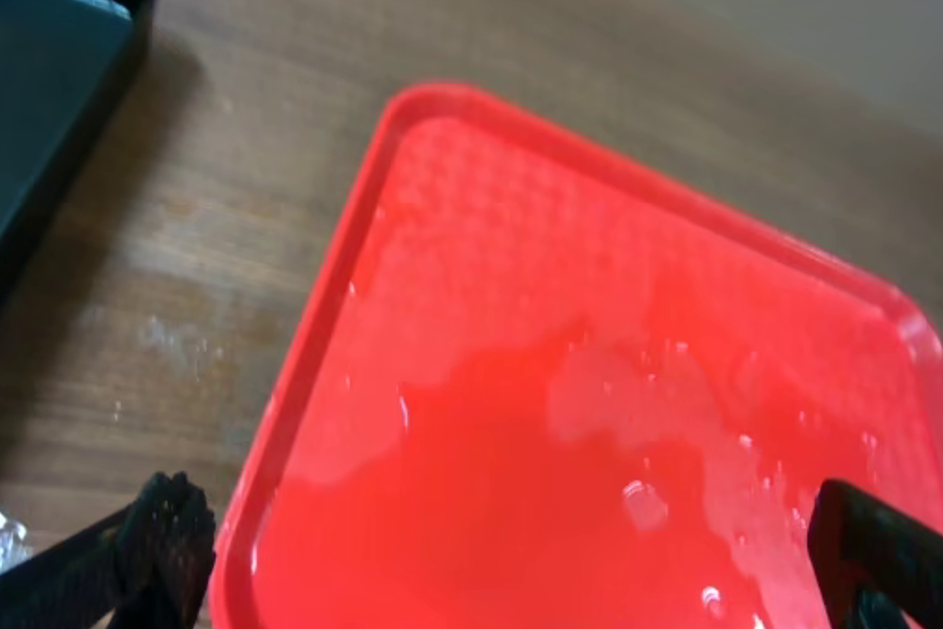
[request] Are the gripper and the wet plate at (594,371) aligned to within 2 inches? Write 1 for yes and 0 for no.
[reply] 0
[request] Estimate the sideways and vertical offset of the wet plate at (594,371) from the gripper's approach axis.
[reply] right by 1.6 inches, down by 3.6 inches
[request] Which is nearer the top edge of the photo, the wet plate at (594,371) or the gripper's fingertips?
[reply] the wet plate at (594,371)
